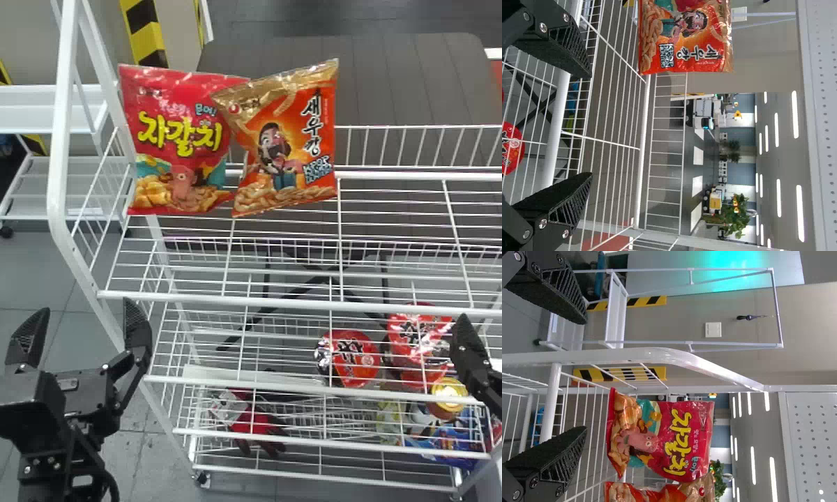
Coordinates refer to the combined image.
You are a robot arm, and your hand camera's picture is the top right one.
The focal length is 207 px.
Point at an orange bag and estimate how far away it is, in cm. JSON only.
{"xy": [685, 36], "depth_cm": 43.5}
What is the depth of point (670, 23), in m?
0.421
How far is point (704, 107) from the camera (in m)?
4.427
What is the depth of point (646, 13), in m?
0.433
